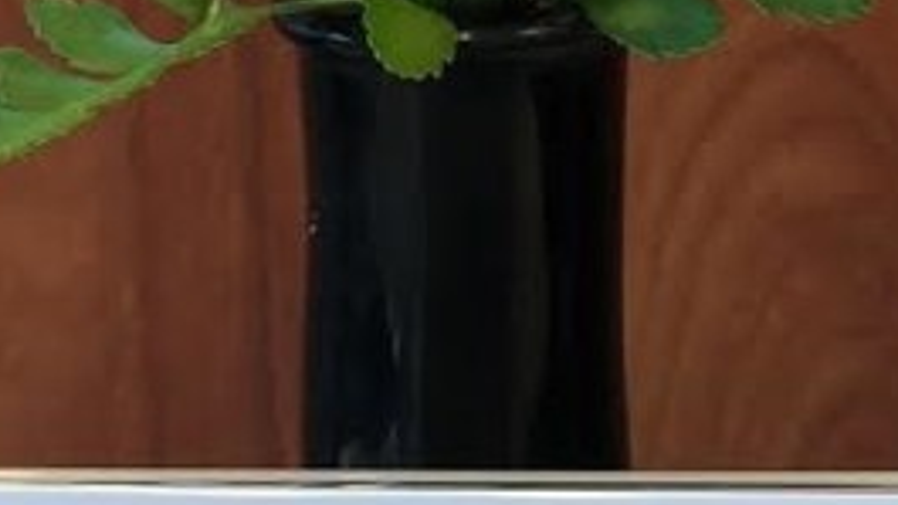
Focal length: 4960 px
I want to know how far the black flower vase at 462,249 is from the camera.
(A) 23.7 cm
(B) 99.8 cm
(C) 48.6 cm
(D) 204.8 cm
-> (C) 48.6 cm
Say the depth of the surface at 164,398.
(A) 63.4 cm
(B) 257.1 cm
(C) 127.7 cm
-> (A) 63.4 cm
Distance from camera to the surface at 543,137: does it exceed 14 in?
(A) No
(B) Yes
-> (B) Yes
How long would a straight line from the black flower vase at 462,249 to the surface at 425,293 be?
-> 0.6 cm
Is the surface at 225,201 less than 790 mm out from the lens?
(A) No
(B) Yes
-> (B) Yes
